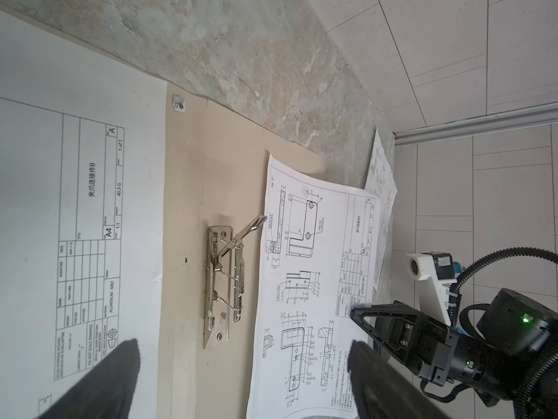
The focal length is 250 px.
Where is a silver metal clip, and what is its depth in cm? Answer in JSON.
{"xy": [225, 263], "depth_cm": 23.7}
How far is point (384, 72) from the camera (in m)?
0.52
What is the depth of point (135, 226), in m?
0.18
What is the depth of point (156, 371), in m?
0.19
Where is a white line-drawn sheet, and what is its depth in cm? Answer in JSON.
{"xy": [318, 247], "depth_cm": 37.7}
